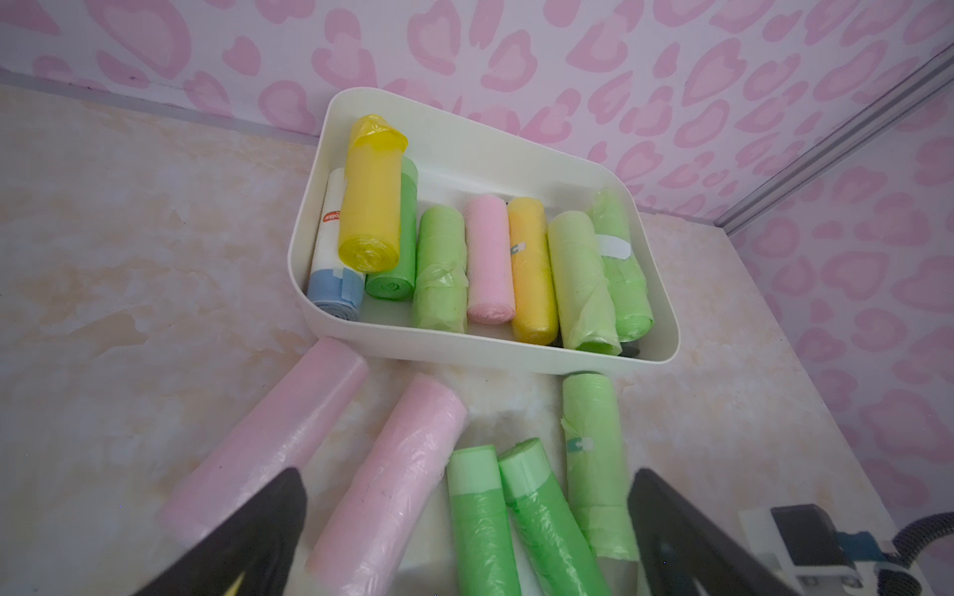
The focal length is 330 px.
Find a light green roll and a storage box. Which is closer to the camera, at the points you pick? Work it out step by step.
Light green roll: at (597, 470), depth ≈ 27.2 cm
Storage box: at (472, 160), depth ≈ 40.8 cm
Comparison: 27.2 < 40.8
Closer: light green roll
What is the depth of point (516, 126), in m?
0.440
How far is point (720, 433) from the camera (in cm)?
39.3
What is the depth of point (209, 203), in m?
0.306
